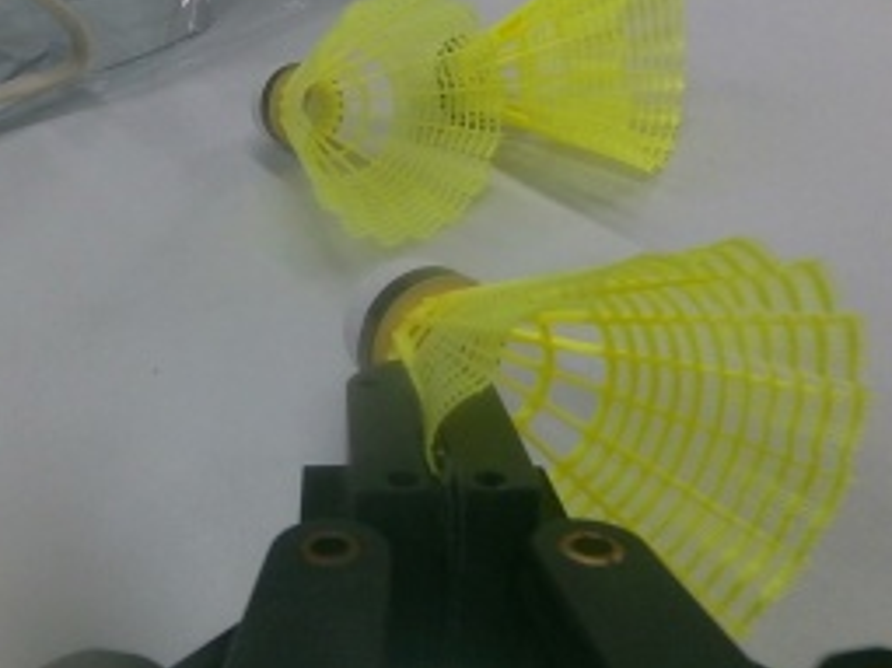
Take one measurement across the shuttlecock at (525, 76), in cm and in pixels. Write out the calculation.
True size ~ 11.3 cm
Edges: (289, 144), (679, 32)
Apparent size = sqrt((679 - 289)**2 + (144 - 32)**2) = 406 px
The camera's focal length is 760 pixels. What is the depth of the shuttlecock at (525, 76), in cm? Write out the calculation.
Depth = focal length * true size / apparent size = 760 * 11.3 / 406 = 21.2 cm
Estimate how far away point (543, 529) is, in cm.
7.5
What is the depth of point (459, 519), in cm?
7.9
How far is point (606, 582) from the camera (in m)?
0.066
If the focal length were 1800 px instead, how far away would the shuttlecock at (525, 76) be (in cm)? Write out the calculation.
Depth = focal length * true size / apparent size = 1800 * 11.3 / 406 = 50.1 cm
